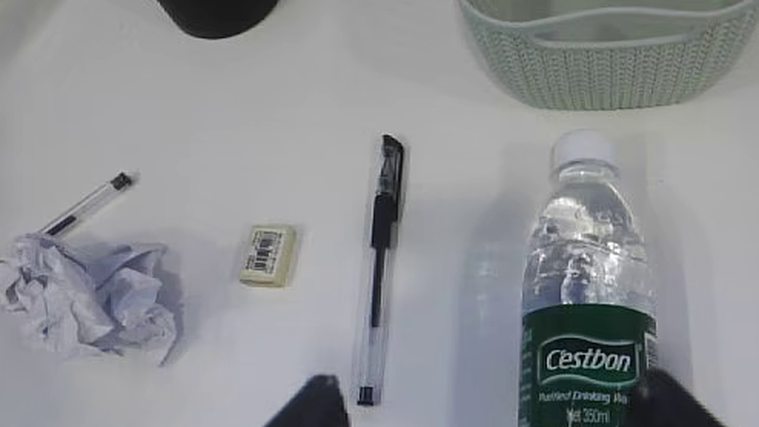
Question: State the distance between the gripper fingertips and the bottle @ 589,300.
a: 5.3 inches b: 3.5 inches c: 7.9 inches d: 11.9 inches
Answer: c: 7.9 inches

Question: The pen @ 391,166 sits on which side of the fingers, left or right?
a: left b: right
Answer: a: left

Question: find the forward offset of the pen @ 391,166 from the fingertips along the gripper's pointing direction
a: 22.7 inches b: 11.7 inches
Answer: b: 11.7 inches

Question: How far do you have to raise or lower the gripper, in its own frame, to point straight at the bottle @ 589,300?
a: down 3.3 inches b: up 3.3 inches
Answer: a: down 3.3 inches

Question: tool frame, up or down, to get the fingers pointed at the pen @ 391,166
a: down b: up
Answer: a: down

